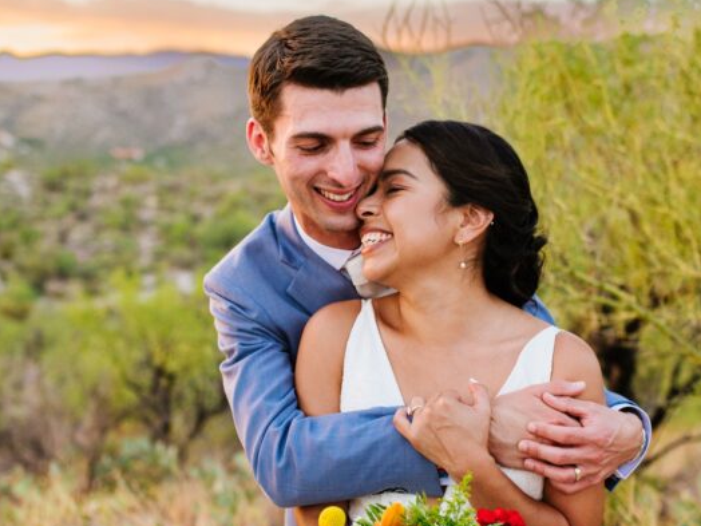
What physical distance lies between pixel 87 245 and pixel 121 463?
64.1 feet

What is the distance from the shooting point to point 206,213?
30.6 m

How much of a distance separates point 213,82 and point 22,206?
22.5m

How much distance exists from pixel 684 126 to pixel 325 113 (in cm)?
372

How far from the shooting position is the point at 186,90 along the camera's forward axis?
5212cm

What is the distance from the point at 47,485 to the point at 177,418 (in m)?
2.83

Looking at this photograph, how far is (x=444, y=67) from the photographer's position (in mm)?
6232

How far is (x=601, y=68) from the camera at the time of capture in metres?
6.56

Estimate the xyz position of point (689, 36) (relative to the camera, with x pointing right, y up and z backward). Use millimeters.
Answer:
(1834, 1218, -6409)

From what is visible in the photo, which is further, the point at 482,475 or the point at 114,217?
the point at 114,217

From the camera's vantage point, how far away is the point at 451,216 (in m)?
2.46

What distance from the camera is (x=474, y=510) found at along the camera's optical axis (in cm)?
210

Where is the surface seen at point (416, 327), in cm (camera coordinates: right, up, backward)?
(14, -14, -255)

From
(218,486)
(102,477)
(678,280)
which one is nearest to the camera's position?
(678,280)

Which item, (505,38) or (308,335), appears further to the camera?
(505,38)

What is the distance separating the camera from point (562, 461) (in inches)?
89.3

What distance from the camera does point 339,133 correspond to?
2.67 m

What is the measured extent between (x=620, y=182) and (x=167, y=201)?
26.5m

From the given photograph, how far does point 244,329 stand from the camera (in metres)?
2.71

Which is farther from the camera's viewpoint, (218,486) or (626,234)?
(218,486)

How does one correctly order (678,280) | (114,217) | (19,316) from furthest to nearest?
(114,217), (19,316), (678,280)

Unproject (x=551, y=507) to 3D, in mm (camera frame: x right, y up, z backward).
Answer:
(411, -499, -2354)

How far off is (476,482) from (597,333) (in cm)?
438
